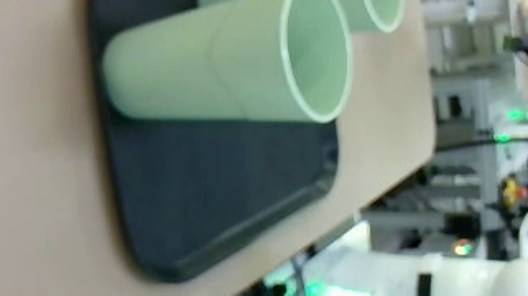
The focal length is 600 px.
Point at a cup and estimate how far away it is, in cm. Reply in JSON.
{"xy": [257, 56], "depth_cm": 32.8}
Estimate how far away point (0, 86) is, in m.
0.346
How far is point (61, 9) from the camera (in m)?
0.384
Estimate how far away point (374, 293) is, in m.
0.919
